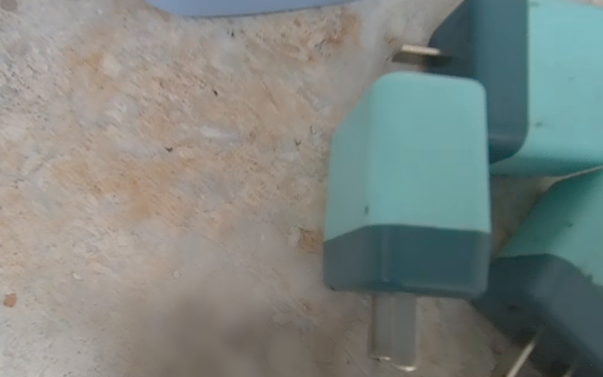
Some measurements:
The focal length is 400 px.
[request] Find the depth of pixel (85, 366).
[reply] 0.102 meters
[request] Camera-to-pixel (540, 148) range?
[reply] 0.115 meters
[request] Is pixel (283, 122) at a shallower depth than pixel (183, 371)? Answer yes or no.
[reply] no
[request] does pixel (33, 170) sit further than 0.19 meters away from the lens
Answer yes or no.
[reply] no
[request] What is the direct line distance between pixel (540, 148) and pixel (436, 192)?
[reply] 0.041 meters
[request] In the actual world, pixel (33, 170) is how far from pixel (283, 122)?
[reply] 0.075 meters
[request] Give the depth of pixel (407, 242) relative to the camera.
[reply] 0.089 meters
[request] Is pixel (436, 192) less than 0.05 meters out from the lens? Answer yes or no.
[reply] no
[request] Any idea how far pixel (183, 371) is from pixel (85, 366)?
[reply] 0.027 meters
